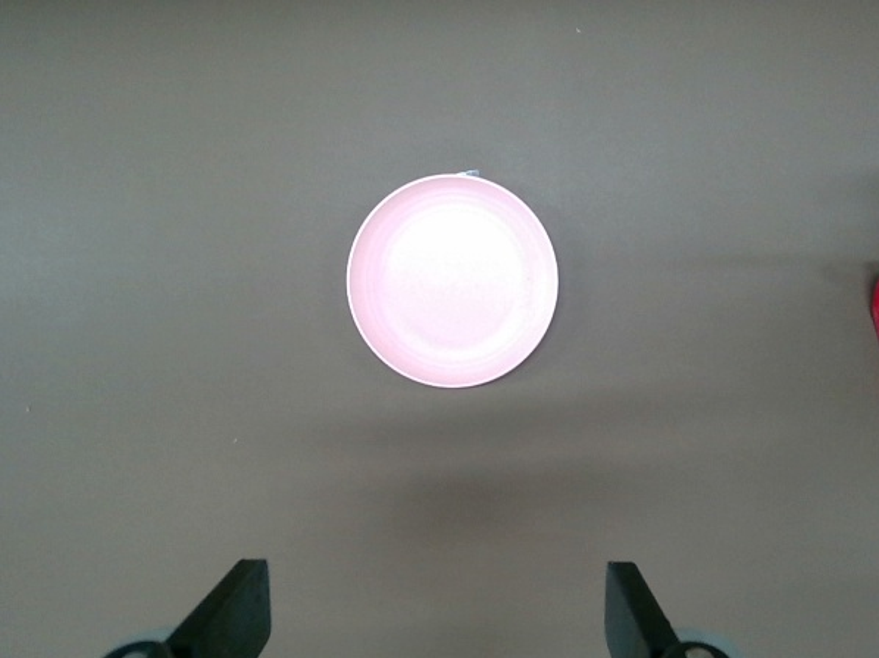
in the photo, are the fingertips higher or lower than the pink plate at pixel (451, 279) lower
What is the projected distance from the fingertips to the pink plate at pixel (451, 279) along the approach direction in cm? 39.1 cm
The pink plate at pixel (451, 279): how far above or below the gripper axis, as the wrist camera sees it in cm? up 10.4 cm
